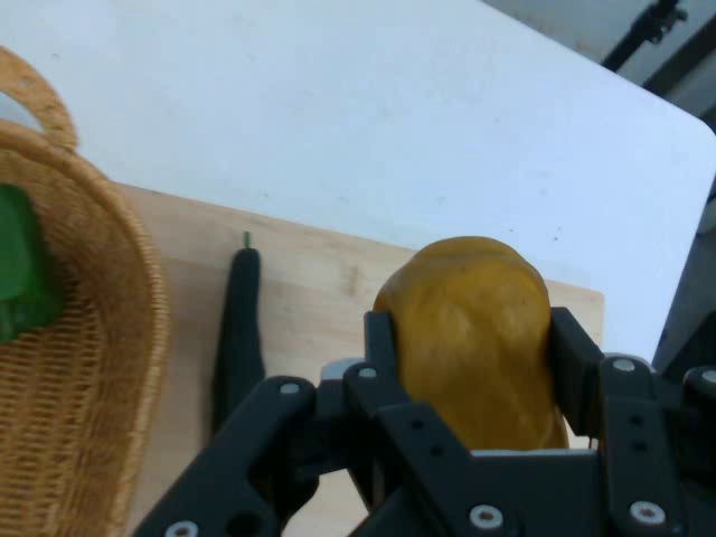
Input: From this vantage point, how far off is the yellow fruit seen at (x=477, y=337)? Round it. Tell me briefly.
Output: 7 in, roughly.
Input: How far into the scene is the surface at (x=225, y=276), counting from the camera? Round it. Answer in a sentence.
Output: The depth is 18 in.
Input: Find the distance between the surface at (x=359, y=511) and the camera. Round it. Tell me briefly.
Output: Roughly 17 in from the viewpoint.
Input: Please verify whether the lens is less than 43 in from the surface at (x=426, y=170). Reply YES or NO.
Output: YES.
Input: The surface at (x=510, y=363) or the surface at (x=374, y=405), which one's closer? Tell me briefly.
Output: the surface at (x=374, y=405)
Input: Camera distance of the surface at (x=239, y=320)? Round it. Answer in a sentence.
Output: It's roughly 17 in from the lens.
